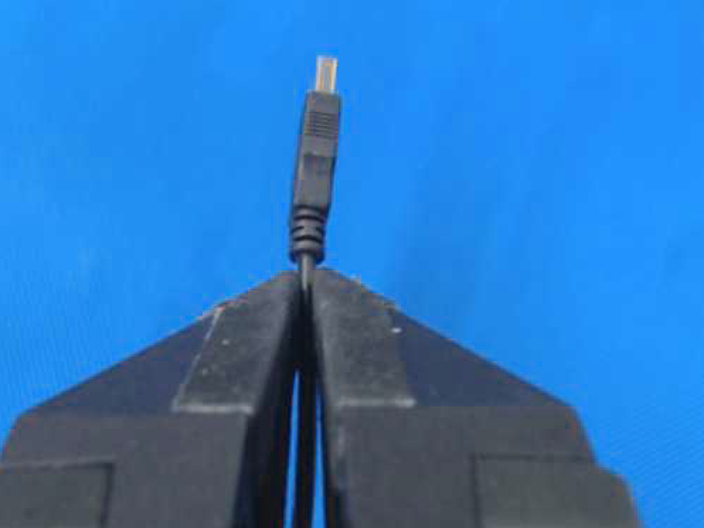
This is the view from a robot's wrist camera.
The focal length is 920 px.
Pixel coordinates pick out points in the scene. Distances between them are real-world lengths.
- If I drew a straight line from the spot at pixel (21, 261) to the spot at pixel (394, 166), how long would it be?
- 9.9 cm
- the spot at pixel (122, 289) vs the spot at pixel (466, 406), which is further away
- the spot at pixel (122, 289)
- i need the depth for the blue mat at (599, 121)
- 26.1 cm
